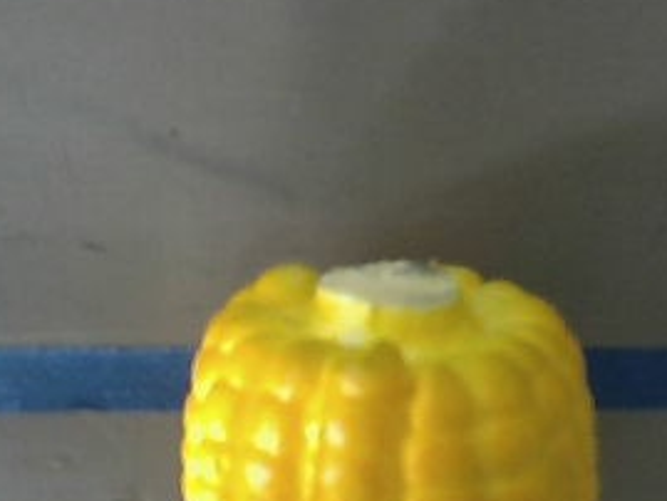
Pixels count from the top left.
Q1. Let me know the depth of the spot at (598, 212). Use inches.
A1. Roughly 6.4 inches.

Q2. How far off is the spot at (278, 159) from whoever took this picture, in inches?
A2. Estimated at 6.1 inches.

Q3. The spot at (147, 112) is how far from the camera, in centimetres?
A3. It's roughly 15.1 centimetres from the lens.

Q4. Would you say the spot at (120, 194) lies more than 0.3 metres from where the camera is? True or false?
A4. false

